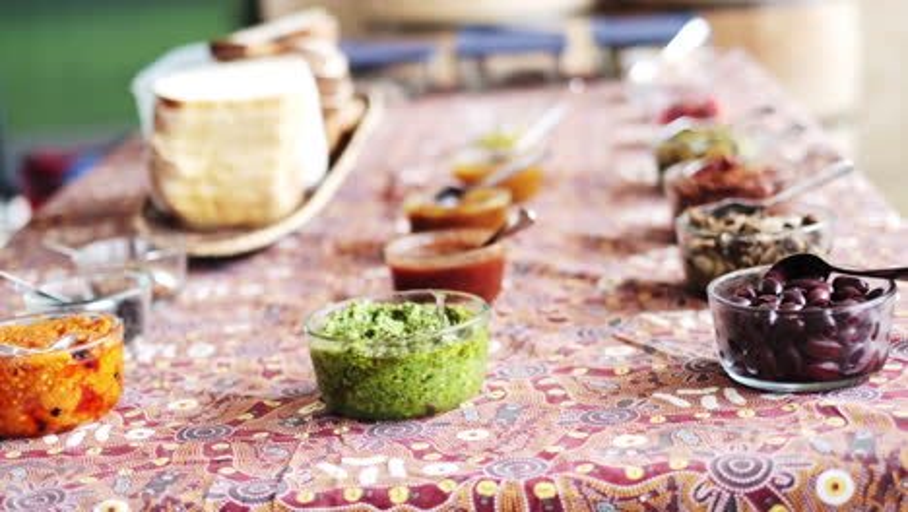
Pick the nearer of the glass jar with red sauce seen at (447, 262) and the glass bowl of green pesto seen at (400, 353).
the glass bowl of green pesto
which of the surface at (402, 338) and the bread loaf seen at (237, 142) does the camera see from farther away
the bread loaf seen at (237, 142)
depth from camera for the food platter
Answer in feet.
about 5.8 ft
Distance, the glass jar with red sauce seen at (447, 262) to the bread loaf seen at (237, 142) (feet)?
about 1.0 ft
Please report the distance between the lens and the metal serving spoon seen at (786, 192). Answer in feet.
about 5.3 ft
